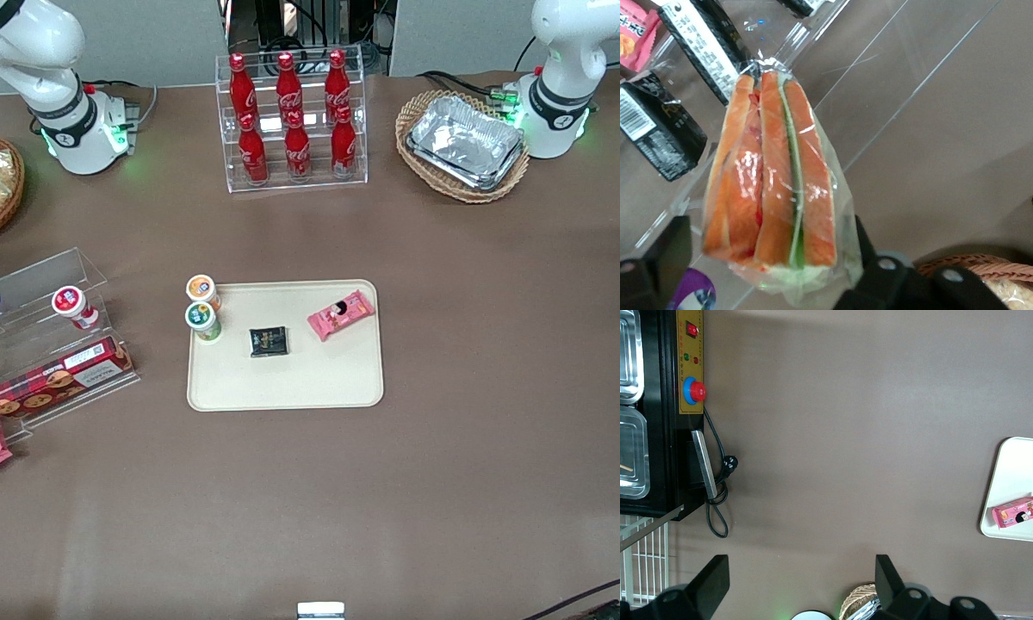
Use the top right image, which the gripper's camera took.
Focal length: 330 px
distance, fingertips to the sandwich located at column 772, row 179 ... 0.037 m
